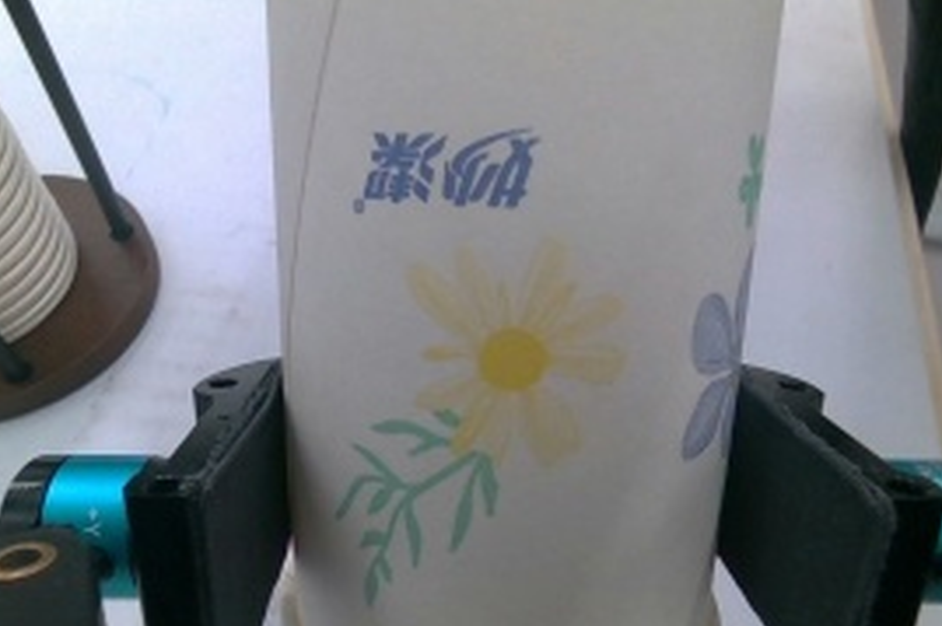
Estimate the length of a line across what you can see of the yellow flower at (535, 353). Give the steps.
Physical size ≈ 1.9 cm
Endpoints: (436, 360), (618, 349)
Size in pixels = √((618 − 436)² + (360 − 349)²) = 182 px
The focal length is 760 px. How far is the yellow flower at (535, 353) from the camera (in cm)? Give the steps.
Distance from the camera = focal length × physical size ÷ size in pixels = 760 × 1.9 ÷ 182 = 7.9 cm
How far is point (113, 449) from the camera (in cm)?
23.5
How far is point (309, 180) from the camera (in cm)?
8.1
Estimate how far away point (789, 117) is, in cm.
32.1
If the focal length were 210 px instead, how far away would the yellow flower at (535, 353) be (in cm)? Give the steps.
Distance from the camera = focal length × physical size ÷ size in pixels = 210 × 1.9 ÷ 182 = 2.2 cm
